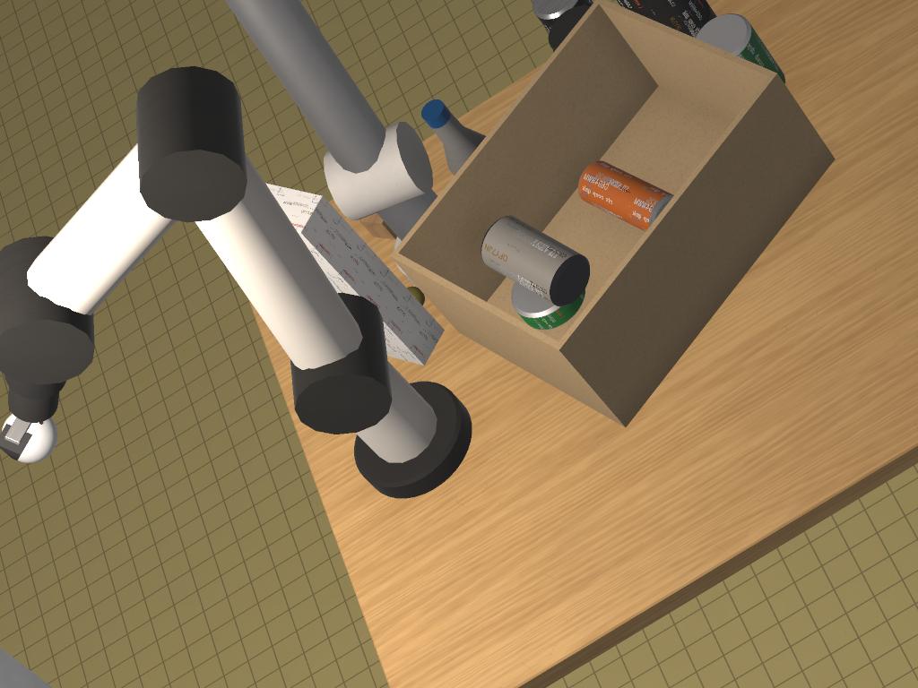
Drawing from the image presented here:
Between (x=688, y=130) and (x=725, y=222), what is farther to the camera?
(x=688, y=130)

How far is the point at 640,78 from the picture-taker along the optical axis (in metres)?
3.623

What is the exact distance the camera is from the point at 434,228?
349.2cm

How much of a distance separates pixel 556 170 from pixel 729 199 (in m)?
0.300

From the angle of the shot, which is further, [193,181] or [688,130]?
[688,130]

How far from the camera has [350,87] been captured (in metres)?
3.460

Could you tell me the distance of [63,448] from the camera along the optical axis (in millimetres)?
5089

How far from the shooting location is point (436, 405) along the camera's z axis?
11.482 feet

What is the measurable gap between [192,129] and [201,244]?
2.179 m

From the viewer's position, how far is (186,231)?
17.168 feet

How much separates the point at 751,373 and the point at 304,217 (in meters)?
0.536

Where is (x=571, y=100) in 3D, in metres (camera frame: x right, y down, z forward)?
(0.134, -0.290, 3.560)

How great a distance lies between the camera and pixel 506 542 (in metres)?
3.384

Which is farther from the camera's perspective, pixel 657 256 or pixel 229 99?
pixel 657 256

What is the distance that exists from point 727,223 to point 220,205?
0.623 meters

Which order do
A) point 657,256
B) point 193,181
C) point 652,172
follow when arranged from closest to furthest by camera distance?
point 193,181 → point 657,256 → point 652,172

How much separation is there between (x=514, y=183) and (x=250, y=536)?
1377 millimetres

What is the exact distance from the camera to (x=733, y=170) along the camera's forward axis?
3.345 metres

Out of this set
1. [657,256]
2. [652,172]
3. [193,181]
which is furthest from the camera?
[652,172]

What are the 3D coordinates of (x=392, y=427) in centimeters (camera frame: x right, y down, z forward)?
(-7.7, 9.6, 342.6)

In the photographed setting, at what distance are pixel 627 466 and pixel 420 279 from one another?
0.333 metres

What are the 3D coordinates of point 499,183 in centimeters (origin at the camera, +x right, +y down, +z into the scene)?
(4.8, -19.0, 353.4)

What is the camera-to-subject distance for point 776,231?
3.433 m
